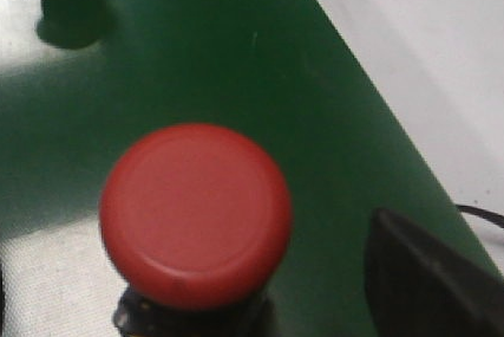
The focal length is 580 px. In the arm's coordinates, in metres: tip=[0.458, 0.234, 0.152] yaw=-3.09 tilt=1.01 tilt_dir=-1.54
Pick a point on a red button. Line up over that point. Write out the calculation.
Red button: pixel (197, 215)
Spot straight below the gripper: (193, 260)
Error right in the image: about 0.000 m
Error up in the image: about 0.007 m
Image right, in the arm's axes = (cos(yaw), sin(yaw)) = (cos(-3.09), sin(-3.09)) = (-0.999, -0.052)
Image up, in the arm's axes = (-sin(yaw), cos(yaw)) = (0.052, -0.999)
Move = error right * image right + error up * image up = 0.000 * (-0.999, -0.052) + 0.007 * (0.052, -0.999) = (0.000, -0.007) m
Goal = tip + move = (0.458, 0.234) + (0.000, -0.007) = (0.458, 0.227) m
Distance to move = sqrt(0.000^2 + (-0.007)^2) = 0.007 m
Lined up already (within 0.02 m)? 0.007 < 0.02, so yes
